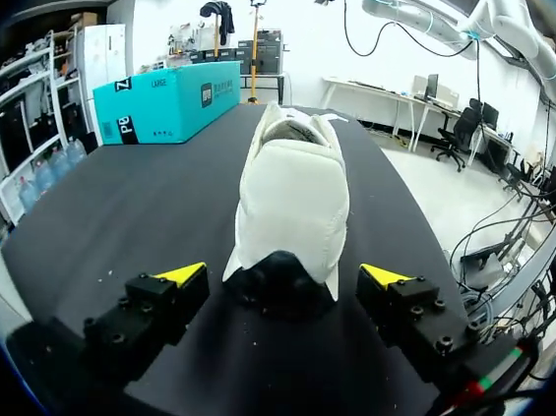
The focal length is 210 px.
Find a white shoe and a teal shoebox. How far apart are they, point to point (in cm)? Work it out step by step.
White shoe: at (293, 205), depth ≈ 8.9 cm
Teal shoebox: at (160, 106), depth ≈ 32.6 cm
Difference across the image ≈ 29.6 cm
Depth difference = 32.6 - 8.9 = 23.7 cm
Straight-line distance = sqrt(difference across the image^2 + depth difference^2) = sqrt(29.6^2 + 23.7^2) = 37.9 cm
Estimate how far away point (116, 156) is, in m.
0.330
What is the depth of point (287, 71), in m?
2.692
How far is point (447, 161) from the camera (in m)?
2.445
